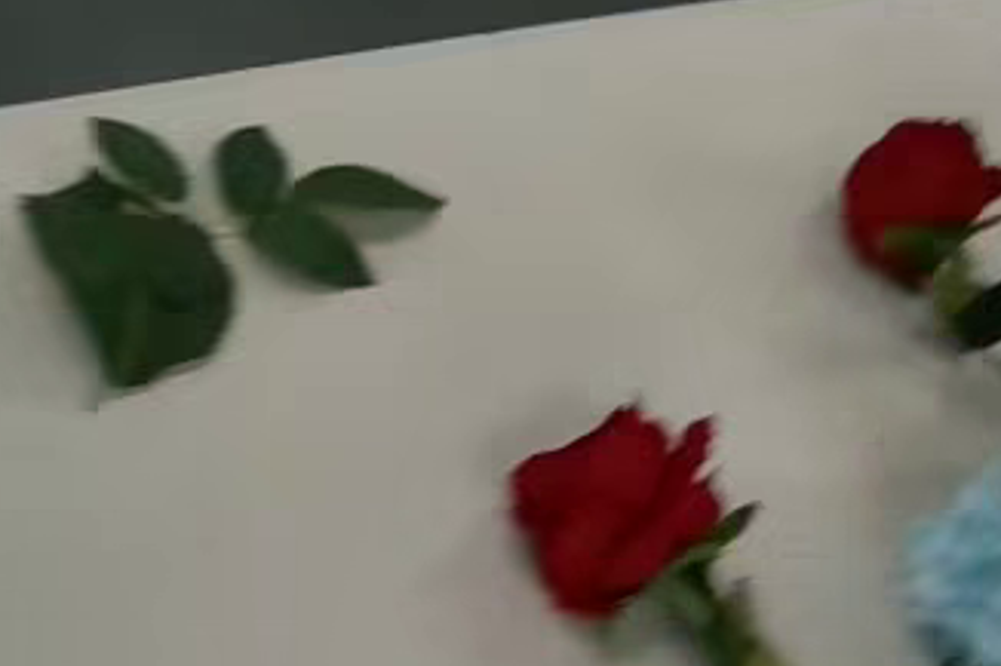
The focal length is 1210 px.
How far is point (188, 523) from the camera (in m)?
0.425
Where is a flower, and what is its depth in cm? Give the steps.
Location: (910, 197)
Endpoints: (860, 254), (972, 132)
Size in pixels = sqrt((972 - 860)**2 + (254 - 132)**2) = 166 px
Actual size ~ 8.6 cm
Depth = focal length * actual size / size in pixels = 1210 * 8.6 / 166 = 62.7 cm
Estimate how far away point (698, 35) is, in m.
0.718
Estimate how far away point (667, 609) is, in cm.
49.1
